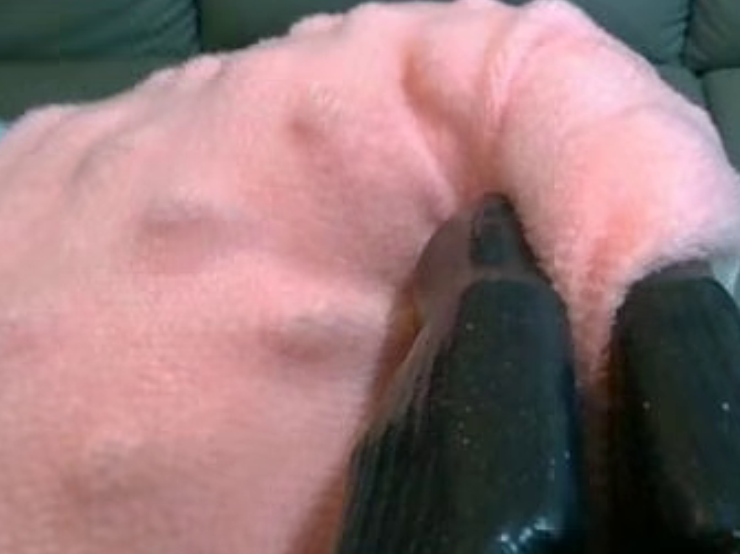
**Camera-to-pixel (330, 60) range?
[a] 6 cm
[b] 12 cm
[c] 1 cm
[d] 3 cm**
[b] 12 cm

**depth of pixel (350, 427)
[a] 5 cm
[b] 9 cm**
[b] 9 cm

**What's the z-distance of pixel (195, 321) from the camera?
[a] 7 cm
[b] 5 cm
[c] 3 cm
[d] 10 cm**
[d] 10 cm

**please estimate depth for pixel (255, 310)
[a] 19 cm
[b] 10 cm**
[b] 10 cm

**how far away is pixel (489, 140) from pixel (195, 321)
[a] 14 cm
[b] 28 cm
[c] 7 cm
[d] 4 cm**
[d] 4 cm

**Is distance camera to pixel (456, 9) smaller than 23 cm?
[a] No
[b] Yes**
[b] Yes

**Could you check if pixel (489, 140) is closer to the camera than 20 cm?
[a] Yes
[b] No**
[a] Yes

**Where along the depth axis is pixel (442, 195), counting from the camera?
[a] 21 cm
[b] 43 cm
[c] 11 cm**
[c] 11 cm

